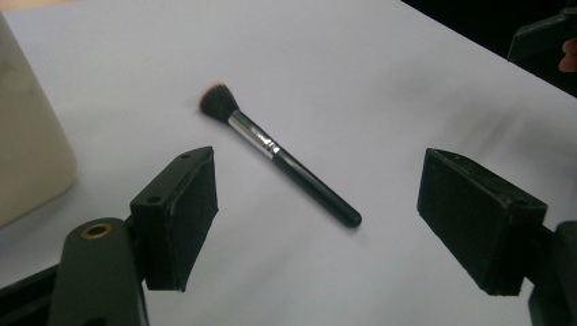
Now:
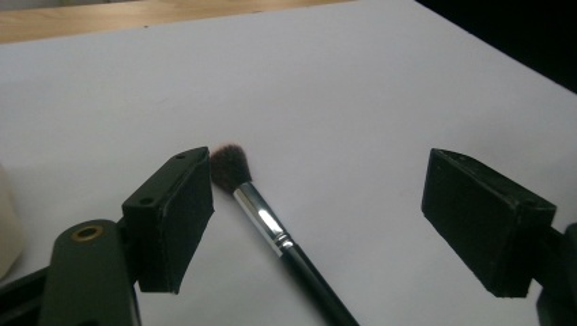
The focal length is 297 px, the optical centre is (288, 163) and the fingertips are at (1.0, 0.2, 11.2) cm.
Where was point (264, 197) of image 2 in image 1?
[251, 119]
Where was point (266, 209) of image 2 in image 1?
[255, 127]
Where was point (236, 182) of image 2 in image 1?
[229, 111]
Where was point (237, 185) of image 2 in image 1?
[230, 113]
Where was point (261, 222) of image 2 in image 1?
[254, 136]
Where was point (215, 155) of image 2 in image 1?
[207, 93]
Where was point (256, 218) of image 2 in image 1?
[249, 134]
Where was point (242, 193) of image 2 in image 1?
[235, 118]
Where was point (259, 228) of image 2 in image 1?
[252, 142]
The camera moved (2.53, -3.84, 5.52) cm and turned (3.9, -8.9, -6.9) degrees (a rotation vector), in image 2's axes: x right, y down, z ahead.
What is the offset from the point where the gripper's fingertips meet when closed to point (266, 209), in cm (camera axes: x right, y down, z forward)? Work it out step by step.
Same point in image 1: (255, 127)
Lens distortion: small
Without the rotation = (255, 127) rotated by (-3.9, 8.9, 6.9) degrees = (305, 147)
Disparity in y = 147 - 209 = -62 px
Pixels from centre = 147 - 163 = -16 px
Depth = (focal length · move down - pixels from centre · move ahead) / disparity = (297 · (-3.84) - (-16) · 5.52) / (-62) = (-1140.48 - (-88.32)) / (-62) = -1052.16 / (-62) = 17.0 cm
Right of the camera = (x - centre x) · depth / focal length = (266 - 288) · 17.0 / 297 = -1.3 cm
Down from the camera = (y - centre y) · depth / focal length = (209 - 163) · 17.0 / 297 = 2.6 cm
From the fingertips = (right, down, depth) - fingertips = (-1.3, 2.6, 17.0) - (1.0, 0.2, 11.2) = (-2.3, 2.4, 5.8) cm
Between the fingers? no
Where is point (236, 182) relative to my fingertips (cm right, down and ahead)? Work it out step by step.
Same point in image 1: (229, 111)
Lens distortion: small
Without the rotation = (229, 111) rotated by (-3.9, 8.9, 6.9) degrees = (281, 129)
Disparity in y = 129 - 182 = -53 px
Pixels from centre = 129 - 163 = -34 px
Depth = (focal length · move down - pixels from centre · move ahead) / disparity = (297 · (-3.84) - (-34) · 5.52) / (-53) = (-1140.48 - (-187.68)) / (-53) = -952.8 / (-53) = 18.0 cm
Right of the camera = (x - centre x) · depth / focal length = (236 - 288) · 18.0 / 297 = -3.2 cm
Down from the camera = (y - centre y) · depth / focal length = (182 - 163) · 18.0 / 297 = 1.2 cm
From the fingertips = (right, down, depth) - fingertips = (-3.2, 1.2, 18.0) - (1.0, 0.2, 11.2) = (-4.2, 1.0, 6.8) cm
Between the fingers? no
